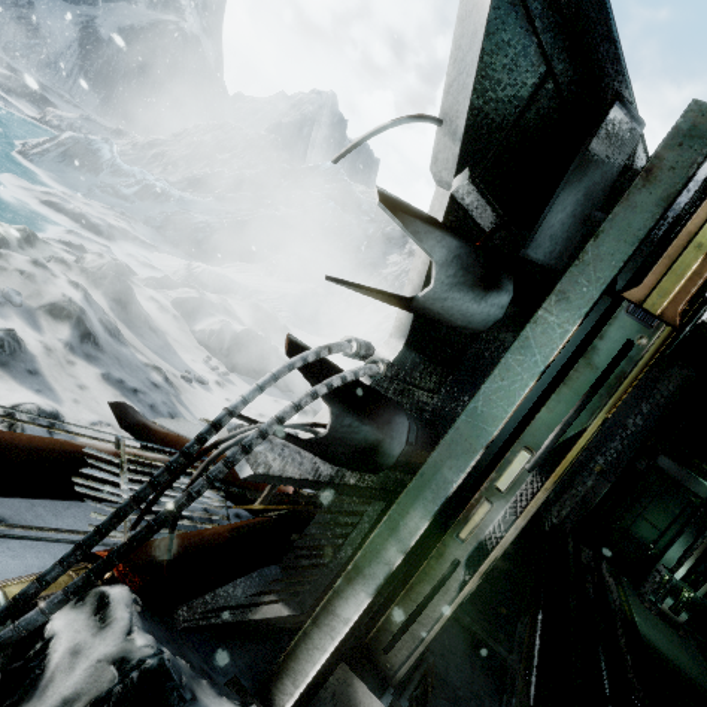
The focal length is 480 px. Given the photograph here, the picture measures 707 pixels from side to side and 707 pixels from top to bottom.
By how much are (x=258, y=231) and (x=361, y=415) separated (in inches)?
552

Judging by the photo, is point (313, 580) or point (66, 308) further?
point (66, 308)

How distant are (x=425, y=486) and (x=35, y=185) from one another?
13.3m

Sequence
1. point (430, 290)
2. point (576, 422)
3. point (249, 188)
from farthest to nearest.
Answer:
point (249, 188), point (430, 290), point (576, 422)

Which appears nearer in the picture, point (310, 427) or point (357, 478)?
point (310, 427)

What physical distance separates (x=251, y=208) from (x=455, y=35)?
15786mm

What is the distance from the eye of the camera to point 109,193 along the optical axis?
13706 millimetres

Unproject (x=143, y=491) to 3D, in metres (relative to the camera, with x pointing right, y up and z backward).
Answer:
(-0.62, -0.41, -1.46)

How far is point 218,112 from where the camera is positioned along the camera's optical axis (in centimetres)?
4718

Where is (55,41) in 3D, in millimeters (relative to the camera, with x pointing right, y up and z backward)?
(-20570, 21738, -35432)

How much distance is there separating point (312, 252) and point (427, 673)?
569 inches

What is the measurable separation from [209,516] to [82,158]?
14.0 meters

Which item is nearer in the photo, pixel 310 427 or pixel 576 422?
pixel 576 422

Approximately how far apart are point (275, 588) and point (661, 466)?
9074 millimetres

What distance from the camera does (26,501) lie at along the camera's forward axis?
2429mm

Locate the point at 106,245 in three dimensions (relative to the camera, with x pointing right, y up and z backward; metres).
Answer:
(-4.87, 2.15, -9.97)

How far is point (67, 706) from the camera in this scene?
146cm

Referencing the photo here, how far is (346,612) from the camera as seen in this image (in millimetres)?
1798

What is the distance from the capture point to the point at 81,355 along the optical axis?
3685 mm

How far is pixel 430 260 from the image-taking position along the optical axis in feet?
6.04

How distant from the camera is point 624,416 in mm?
9120

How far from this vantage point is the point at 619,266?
152 centimetres

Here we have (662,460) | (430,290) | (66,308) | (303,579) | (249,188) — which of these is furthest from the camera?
(249,188)
